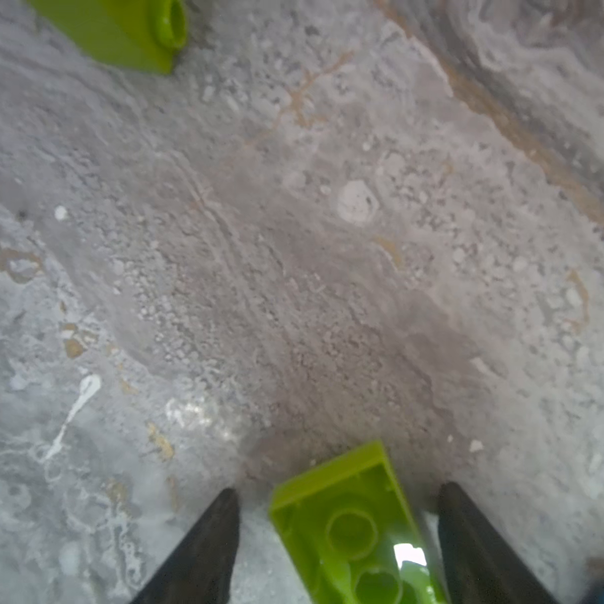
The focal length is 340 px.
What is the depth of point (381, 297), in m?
0.089
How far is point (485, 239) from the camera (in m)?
0.087
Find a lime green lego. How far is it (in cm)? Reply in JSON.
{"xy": [340, 514], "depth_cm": 8.6}
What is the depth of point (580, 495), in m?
0.096
